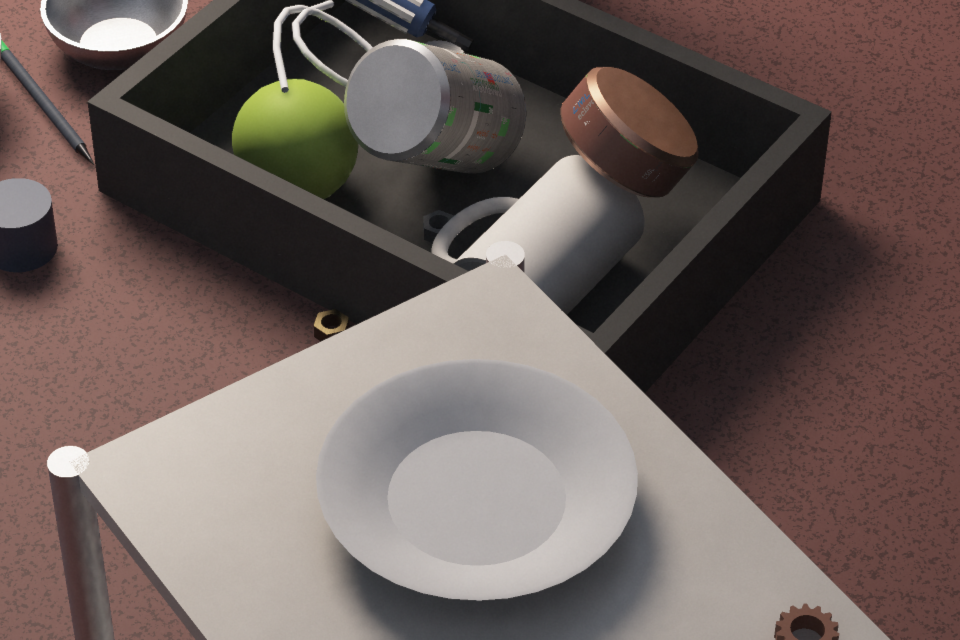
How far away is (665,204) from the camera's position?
174.3 centimetres

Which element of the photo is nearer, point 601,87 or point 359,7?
point 601,87

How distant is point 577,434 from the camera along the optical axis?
1.29 metres

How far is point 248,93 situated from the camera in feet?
5.96

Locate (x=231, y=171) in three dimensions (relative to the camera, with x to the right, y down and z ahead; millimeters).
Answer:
(-150, -89, 1655)

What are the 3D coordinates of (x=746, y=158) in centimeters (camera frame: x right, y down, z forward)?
(17.0, -10.3, 174.7)

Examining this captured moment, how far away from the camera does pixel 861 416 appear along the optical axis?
161.9 cm

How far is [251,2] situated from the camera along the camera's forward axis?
1.78m

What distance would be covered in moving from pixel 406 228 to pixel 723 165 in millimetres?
210

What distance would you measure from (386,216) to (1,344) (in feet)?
0.84

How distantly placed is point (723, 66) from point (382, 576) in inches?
23.86

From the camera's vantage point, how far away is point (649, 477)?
4.240 feet

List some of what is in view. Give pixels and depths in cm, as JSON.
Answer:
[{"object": "can", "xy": [434, 107], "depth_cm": 165.2}]

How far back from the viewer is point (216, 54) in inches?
69.91

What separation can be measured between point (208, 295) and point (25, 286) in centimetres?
11.3

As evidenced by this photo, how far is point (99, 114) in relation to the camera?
1701 millimetres

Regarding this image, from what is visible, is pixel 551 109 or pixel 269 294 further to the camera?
pixel 551 109

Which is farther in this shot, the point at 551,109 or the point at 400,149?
the point at 551,109
